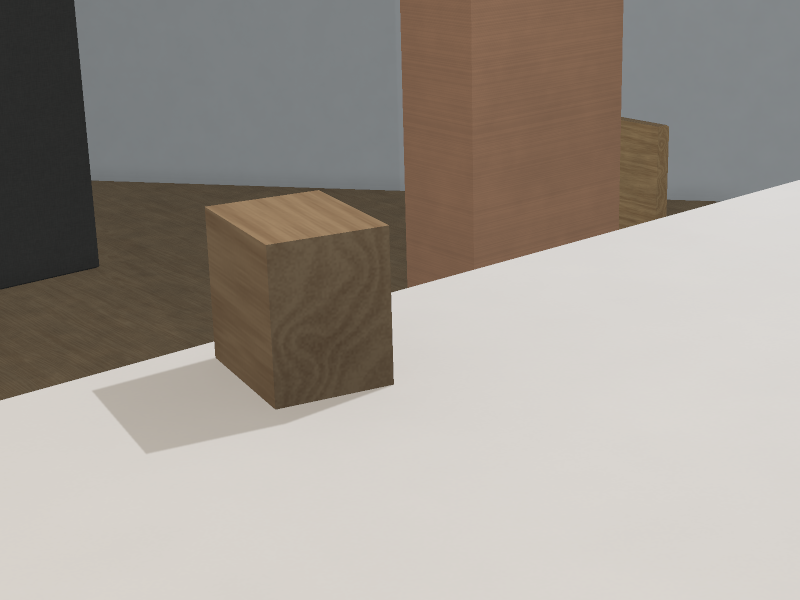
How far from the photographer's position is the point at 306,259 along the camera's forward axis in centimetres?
31.1

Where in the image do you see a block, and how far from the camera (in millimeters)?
[301, 296], 312 millimeters

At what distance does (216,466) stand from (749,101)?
3.360 m

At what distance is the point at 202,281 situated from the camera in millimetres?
3074

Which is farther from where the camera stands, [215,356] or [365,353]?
[215,356]

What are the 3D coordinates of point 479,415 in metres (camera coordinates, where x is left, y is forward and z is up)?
(-0.017, 0.311, -0.025)

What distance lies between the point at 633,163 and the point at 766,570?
9.812 feet

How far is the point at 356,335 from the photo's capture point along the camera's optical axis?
1.054ft

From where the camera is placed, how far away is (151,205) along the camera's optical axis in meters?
3.697

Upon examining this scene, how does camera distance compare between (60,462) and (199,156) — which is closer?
(60,462)

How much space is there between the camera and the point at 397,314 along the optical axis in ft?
1.232

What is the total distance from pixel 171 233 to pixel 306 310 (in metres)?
3.172

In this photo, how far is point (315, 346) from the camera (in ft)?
1.041

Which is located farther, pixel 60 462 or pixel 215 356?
pixel 215 356

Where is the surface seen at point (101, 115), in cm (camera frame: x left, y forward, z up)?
(79.7, 390.8, 49.2)

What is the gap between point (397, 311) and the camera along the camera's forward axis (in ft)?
1.240

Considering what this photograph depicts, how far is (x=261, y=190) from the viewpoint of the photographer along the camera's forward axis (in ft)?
12.522
